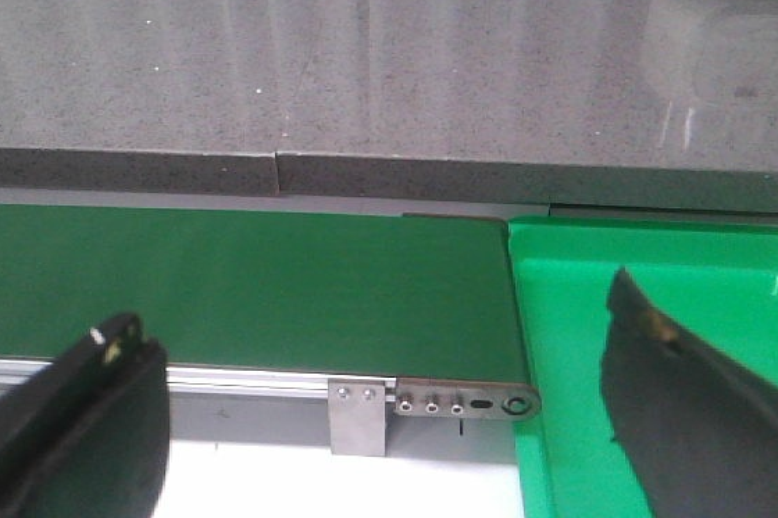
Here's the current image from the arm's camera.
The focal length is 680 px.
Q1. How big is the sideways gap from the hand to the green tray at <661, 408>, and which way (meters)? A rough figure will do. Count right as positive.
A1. 0.04

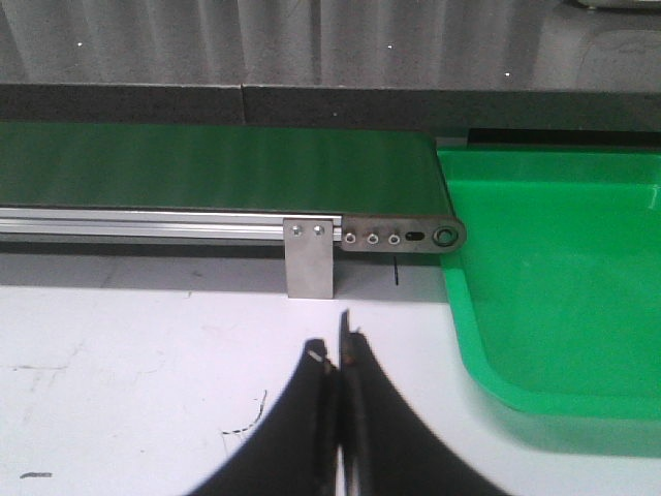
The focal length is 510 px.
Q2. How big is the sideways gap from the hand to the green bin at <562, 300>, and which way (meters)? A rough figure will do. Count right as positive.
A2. 0.16

